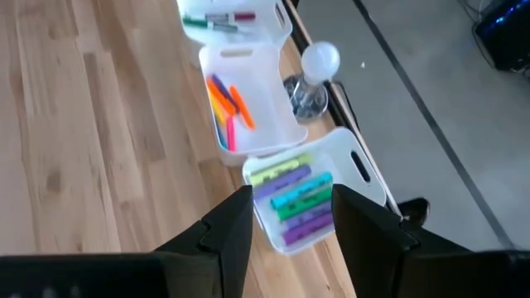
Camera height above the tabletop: 42.3 centimetres
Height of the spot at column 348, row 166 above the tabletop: 4.2 centimetres
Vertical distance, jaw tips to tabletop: 32.1 centimetres
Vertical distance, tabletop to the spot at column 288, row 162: 2.0 centimetres
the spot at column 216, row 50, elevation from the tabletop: 6.5 centimetres
